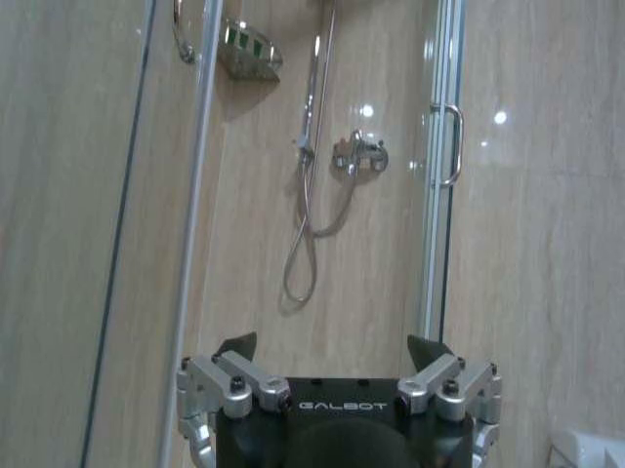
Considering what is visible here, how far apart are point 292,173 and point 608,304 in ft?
3.539

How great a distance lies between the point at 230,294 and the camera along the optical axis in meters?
1.199

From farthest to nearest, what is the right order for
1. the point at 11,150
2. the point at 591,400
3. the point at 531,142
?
the point at 531,142
the point at 591,400
the point at 11,150

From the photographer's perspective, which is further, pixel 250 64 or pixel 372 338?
pixel 250 64

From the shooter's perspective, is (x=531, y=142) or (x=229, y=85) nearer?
(x=531, y=142)

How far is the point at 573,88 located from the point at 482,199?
0.416 m

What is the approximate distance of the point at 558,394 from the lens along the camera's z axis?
964 mm

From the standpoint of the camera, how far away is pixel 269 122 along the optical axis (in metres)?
1.278

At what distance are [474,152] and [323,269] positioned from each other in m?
0.613

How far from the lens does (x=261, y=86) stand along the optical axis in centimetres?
130.8

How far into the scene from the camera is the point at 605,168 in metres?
1.033

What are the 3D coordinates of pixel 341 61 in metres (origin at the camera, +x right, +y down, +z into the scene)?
(0.088, -0.519, 1.258)

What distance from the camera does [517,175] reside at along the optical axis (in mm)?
1081

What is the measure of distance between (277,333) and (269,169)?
47.5cm

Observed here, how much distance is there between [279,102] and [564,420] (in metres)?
1.261

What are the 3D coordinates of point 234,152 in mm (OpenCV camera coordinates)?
(-340, -254, 1283)

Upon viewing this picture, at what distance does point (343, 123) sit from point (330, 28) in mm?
310

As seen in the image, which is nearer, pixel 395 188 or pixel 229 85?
pixel 395 188

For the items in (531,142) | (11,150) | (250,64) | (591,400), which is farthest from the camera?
(250,64)

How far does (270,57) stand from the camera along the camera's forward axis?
1.217 m

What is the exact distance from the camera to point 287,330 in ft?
3.738

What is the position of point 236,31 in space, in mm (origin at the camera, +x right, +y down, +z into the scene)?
(-304, -568, 1171)

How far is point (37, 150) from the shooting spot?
0.438m
